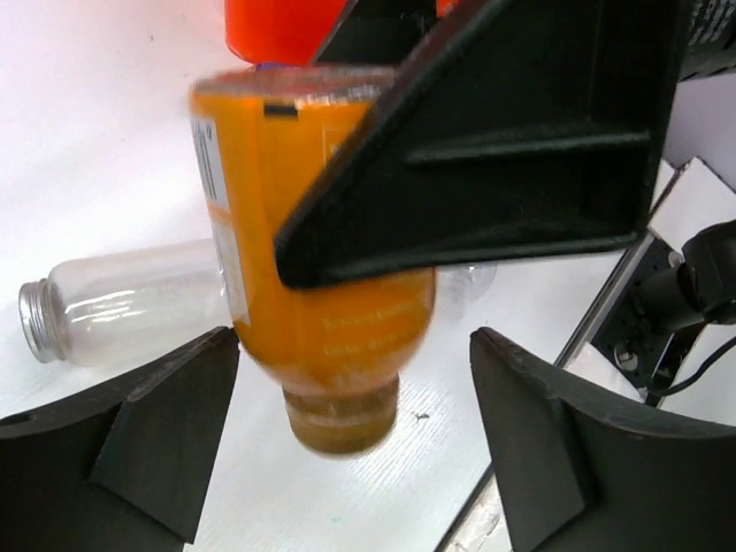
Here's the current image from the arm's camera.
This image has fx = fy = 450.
**how far away is pixel (382, 460) from the camera in this shot
[cm] A rough figure will do. Tell me briefly.**
About 36 cm from the camera.

**Pixel (273, 246) or pixel (147, 280), farther from camera? Answer in a sentence.**
Pixel (147, 280) is further away.

**Depth check: which is nearer the camera, pixel (470, 160) or pixel (113, 251)? Answer in a sentence.**
Pixel (470, 160) is nearer the lens.

**Based on this photo, what's the distance between pixel (382, 460) and pixel (480, 334), in cm? A rough figure will do. Answer in a sentence.**
It comes to 25 cm.

**Compute the depth of pixel (671, 493) in camera coordinates. [cm] A rough figure will do. Answer in a sentence.**
It's roughly 5 cm from the lens.

**How far off is pixel (480, 334) from whoever took this picture, in cm? A rough figure will do. Answer in a sentence.**
Pixel (480, 334) sits about 14 cm away.

